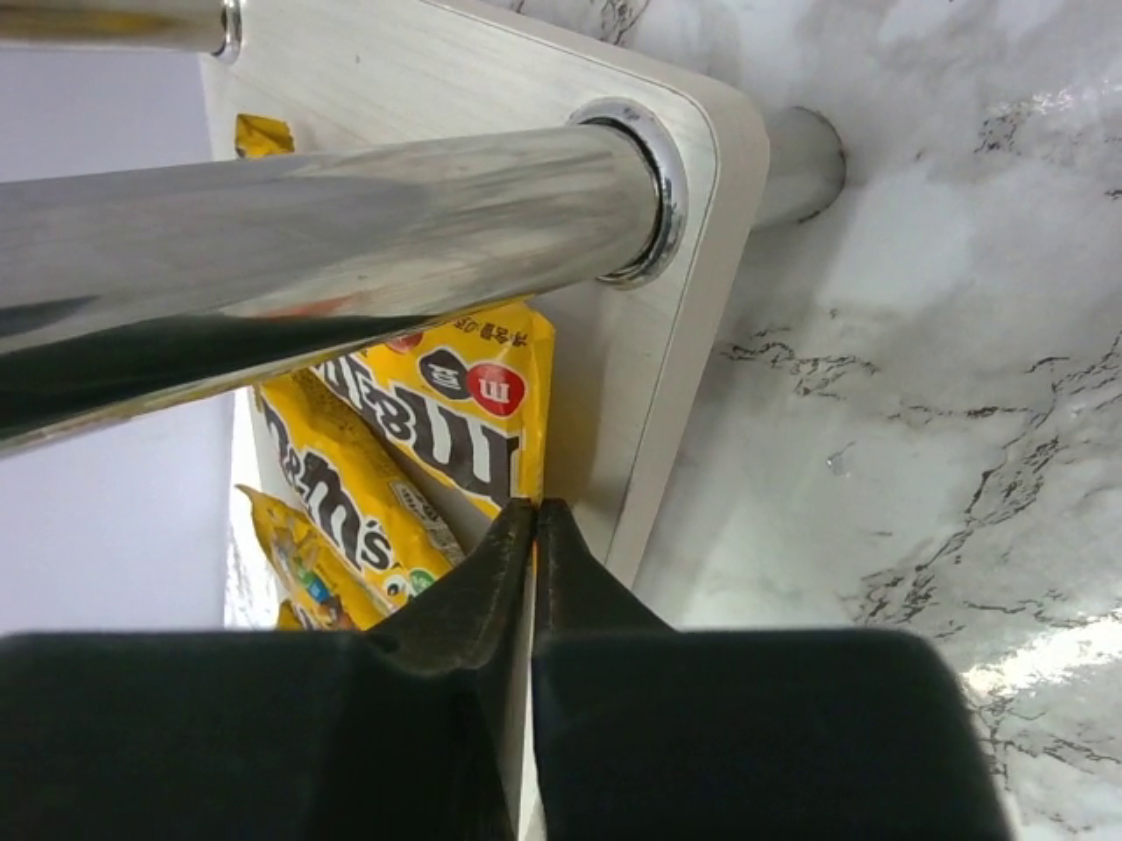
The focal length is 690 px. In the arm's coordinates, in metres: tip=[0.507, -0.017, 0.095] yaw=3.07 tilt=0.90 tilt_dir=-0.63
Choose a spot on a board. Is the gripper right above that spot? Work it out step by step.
Board: at (675, 351)
Going straight down, the gripper lands at: (738, 413)
Error right in the picture ≈ 0.024 m (measured parallel to the ground, though from here the point appears left of the landing spot)
Error up in the picture ≈ 0.040 m
Picture right, in the arm's axes = (cos(yaw), sin(yaw)) = (cos(3.07), sin(3.07)) = (-0.997, 0.072)
Picture up, in the arm's axes = (-sin(yaw), cos(yaw)) = (-0.072, -0.997)
Move = error right * picture right + error up * picture up = 0.024 * (-0.997, 0.072) + 0.040 * (-0.072, -0.997) = (-0.027, -0.038) m
Goal = tip + move = (0.507, -0.017) + (-0.027, -0.038) = (0.480, -0.055) m
Distance to move = sqrt((-0.027)^2 + (-0.038)^2) = 0.047 m
Lined up (within 0.02 m)? 0.047 >= 0.02, so no
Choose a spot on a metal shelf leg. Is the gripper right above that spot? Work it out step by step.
Metal shelf leg: at (353, 202)
Going straight down, the gripper lands at: (738, 413)
Error right in the picture ≈ 0.019 m (measured parallel to the ground, though from here the point appears left of the landing spot)
Error up in the picture ≈ 0.071 m
Picture right, in the arm's axes = (cos(yaw), sin(yaw)) = (cos(3.07), sin(3.07)) = (-0.997, 0.072)
Picture up, in the arm's axes = (-sin(yaw), cos(yaw)) = (-0.072, -0.997)
Move = error right * picture right + error up * picture up = 0.019 * (-0.997, 0.072) + 0.071 * (-0.072, -0.997) = (-0.024, -0.069) m
Goal = tip + move = (0.507, -0.017) + (-0.024, -0.069) = (0.483, -0.086) m
Distance to move = sqrt((-0.024)^2 + (-0.069)^2) = 0.073 m
Lined up (within 0.02 m)? 0.073 >= 0.02, so no
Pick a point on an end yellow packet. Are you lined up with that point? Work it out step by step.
End yellow packet: at (460, 412)
Going straight down, the gripper lands at: (738, 413)
Error right in the picture ≈ -0.015 m
Error up in the picture ≈ 0.022 m
Picture right, in the arm's axes = (cos(yaw), sin(yaw)) = (cos(3.07), sin(3.07)) = (-0.997, 0.072)
Picture up, in the arm's axes = (-sin(yaw), cos(yaw)) = (-0.072, -0.997)
Move = error right * picture right + error up * picture up = -0.015 * (-0.997, 0.072) + 0.022 * (-0.072, -0.997) = (0.013, -0.023) m
Goal = tip + move = (0.507, -0.017) + (0.013, -0.023) = (0.520, -0.040) m
Distance to move = sqrt(0.013^2 + (-0.023)^2) = 0.026 m
Lined up (within 0.02 m)? 0.026 >= 0.02, so no
